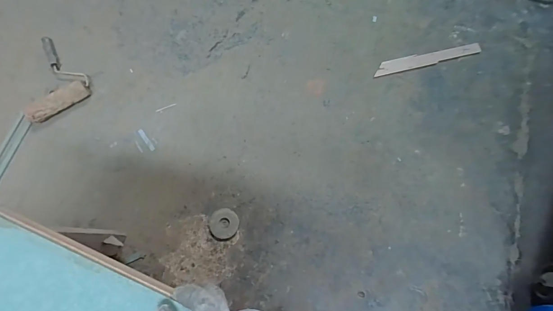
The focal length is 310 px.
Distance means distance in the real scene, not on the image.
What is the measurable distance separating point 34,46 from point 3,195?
62.4 centimetres

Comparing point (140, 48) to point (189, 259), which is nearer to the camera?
point (189, 259)

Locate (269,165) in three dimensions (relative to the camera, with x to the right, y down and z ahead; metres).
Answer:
(-0.028, 0.039, 1.167)

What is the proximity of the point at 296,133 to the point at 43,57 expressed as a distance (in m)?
1.087

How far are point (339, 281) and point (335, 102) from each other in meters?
0.663

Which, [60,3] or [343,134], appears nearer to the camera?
[343,134]

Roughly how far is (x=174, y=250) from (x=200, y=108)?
54.2 centimetres

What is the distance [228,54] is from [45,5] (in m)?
0.854

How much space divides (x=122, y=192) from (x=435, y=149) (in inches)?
46.76

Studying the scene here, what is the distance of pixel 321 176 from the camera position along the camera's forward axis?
3.830 feet

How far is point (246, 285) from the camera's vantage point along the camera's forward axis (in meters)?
1.063

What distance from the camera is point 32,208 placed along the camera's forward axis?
1.094m

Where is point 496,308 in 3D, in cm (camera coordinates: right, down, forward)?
(76.2, 52.9, 106.3)

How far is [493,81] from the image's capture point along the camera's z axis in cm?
124.6

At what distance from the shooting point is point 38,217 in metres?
1.086

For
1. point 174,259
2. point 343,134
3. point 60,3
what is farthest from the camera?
point 60,3

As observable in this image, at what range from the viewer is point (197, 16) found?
133.6 centimetres

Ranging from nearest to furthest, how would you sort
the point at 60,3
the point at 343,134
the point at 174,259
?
1. the point at 174,259
2. the point at 343,134
3. the point at 60,3

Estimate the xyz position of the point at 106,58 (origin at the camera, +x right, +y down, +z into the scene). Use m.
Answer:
(-0.710, -0.402, 1.278)

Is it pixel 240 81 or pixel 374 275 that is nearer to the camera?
pixel 374 275

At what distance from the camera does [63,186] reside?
1132 millimetres

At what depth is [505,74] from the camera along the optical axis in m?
1.222

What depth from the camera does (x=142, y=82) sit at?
1.257m
